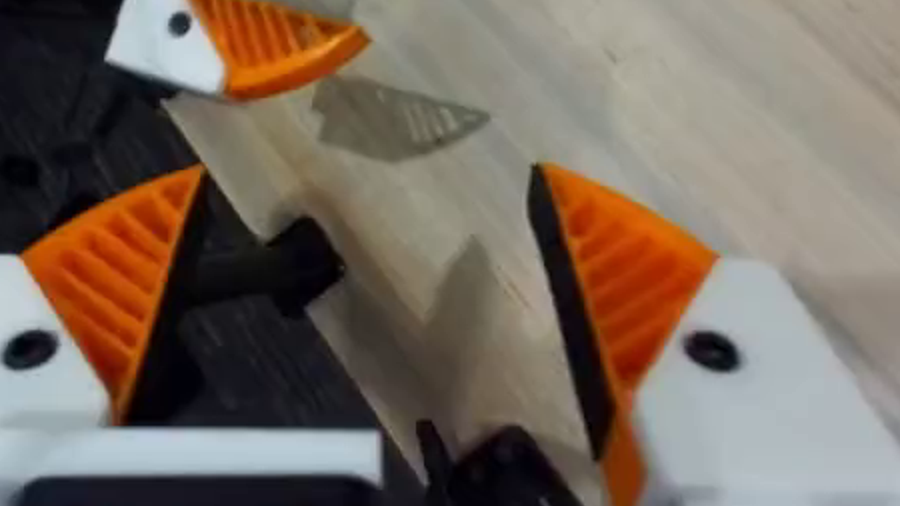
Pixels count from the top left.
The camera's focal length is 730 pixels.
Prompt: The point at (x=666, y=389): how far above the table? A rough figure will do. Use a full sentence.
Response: The point at (x=666, y=389) is 32 centimetres above the table.

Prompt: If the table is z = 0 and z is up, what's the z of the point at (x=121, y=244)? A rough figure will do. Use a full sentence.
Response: Measured up from the table, the point at (x=121, y=244) is at 32 centimetres.

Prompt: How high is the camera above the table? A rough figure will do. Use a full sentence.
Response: The camera is 42 centimetres above the table.

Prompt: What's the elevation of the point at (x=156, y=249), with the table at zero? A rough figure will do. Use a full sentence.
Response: Relative to the table, the height of the point at (x=156, y=249) is 32 centimetres.

